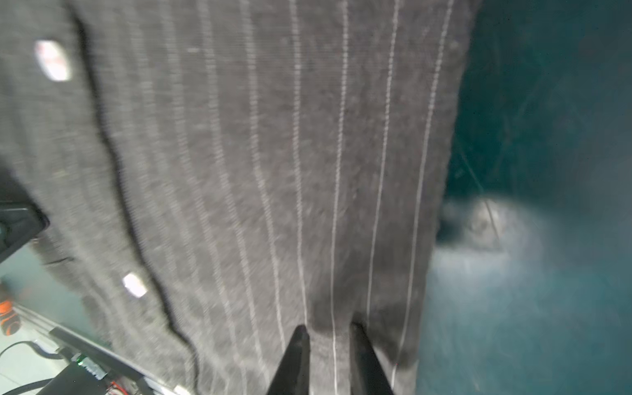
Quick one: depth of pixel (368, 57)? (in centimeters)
5.9 cm
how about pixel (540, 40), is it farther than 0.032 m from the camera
yes
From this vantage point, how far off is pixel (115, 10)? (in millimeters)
71 mm
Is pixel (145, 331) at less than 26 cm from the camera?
yes
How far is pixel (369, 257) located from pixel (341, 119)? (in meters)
0.039 m
